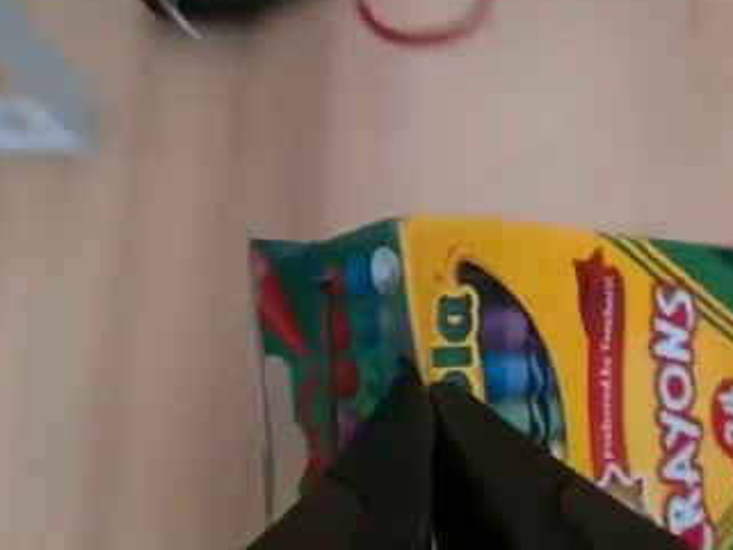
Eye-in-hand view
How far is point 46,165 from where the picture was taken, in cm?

Its depth is about 19.3 cm.

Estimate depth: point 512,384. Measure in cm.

Maybe 11.9 cm.

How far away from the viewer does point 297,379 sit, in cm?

Looks like 12.5 cm.

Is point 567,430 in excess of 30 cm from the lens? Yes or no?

no

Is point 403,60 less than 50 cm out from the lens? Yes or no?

yes

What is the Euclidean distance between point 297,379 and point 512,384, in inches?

It's about 1.4 in.

